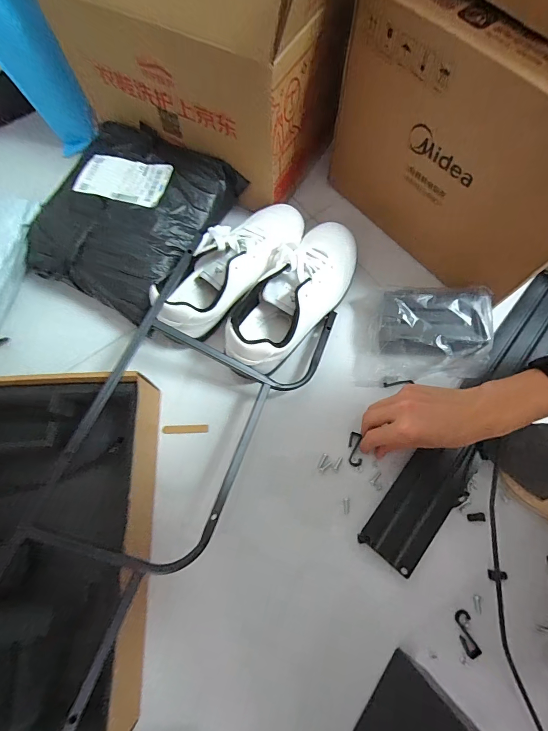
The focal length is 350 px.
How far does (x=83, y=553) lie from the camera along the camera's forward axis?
323 mm

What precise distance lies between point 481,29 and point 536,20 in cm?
8.8

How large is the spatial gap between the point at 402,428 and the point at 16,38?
0.746 metres

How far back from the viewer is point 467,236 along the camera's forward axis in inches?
17.57

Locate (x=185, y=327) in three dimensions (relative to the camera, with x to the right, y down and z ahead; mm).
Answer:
(-115, -49, 449)

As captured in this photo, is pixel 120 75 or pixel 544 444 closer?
pixel 544 444

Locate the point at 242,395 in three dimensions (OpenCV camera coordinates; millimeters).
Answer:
(-43, 41, 477)

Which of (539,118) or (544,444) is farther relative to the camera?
(544,444)

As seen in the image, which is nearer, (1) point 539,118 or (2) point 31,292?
(1) point 539,118

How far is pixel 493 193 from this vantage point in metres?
0.396

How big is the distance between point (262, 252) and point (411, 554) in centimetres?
42.1

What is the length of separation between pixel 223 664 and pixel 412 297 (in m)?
0.520

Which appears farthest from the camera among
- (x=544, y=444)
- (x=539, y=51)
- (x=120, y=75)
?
(x=120, y=75)

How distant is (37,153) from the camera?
0.651m

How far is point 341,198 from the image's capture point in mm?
603

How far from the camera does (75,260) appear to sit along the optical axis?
47.8 centimetres

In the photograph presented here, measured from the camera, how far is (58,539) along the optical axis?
320 millimetres

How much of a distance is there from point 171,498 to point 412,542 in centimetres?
29.3

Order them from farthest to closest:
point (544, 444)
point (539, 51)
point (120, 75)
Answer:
point (120, 75) → point (544, 444) → point (539, 51)

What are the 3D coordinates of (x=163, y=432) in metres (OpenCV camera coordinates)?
(-0.148, 0.089, 0.464)

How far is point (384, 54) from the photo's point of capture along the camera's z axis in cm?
38.5

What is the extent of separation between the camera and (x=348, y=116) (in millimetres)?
497

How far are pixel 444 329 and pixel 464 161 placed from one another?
193 mm
